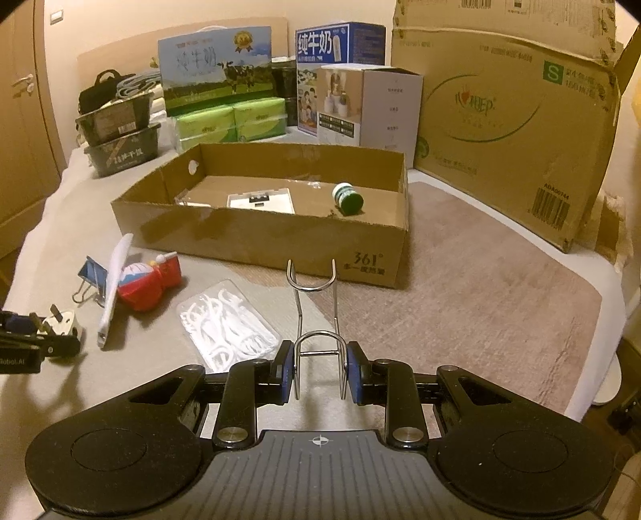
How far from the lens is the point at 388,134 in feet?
1.46

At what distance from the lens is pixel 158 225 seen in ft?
0.95

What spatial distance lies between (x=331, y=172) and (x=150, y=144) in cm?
48.4

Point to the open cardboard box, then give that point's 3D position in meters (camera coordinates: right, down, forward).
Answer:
(257, 236), at (-0.058, -0.037, 0.271)

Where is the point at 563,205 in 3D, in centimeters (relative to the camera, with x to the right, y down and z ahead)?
(33.3, -9.8, 30.1)

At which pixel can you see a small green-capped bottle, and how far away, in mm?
[347,198], 358 mm

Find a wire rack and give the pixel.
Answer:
[319,320]

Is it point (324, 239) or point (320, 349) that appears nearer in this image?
point (320, 349)

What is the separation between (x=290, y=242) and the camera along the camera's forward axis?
0.875ft

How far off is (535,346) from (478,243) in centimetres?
16.1

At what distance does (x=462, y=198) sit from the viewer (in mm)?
429

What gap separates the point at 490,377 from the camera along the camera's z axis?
0.649 ft

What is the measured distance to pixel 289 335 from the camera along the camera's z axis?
237 millimetres

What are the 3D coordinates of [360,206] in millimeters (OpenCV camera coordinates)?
(51, -90, 370)

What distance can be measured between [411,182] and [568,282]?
0.30 metres

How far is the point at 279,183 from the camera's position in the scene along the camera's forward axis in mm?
445

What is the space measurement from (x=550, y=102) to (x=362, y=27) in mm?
370

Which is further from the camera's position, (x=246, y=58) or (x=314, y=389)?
(x=246, y=58)

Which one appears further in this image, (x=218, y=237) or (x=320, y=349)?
(x=218, y=237)

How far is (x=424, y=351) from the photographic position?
0.22 meters
